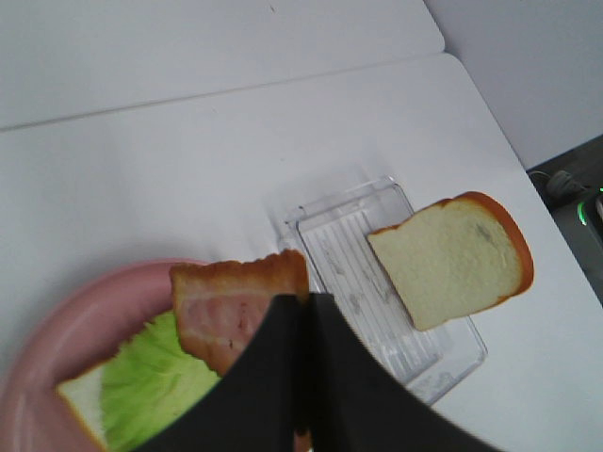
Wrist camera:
Query: Which is the more faraway one, the spot at pixel <566, 90> or the spot at pixel <145, 164>?
Result: The spot at pixel <566, 90>.
Query: Need depth of the spot at pixel <304, 169> from the camera. I need it in m.
Result: 0.472m.
Query: Could you check which is nearer to the camera, the spot at pixel <353, 185> or the spot at pixel <534, 103>?
Result: The spot at pixel <353, 185>.
Query: What's the camera depth reading for the spot at pixel <525, 159>? I need it in m.
Result: 0.651m.
Query: How far does the camera sit from the spot at pixel <134, 159>? I need it in m.
Result: 0.394m.
Query: Q: distance between the spot at pixel <134, 159> and the spot at pixel <566, 90>? I need it in m.
Result: 0.516m.
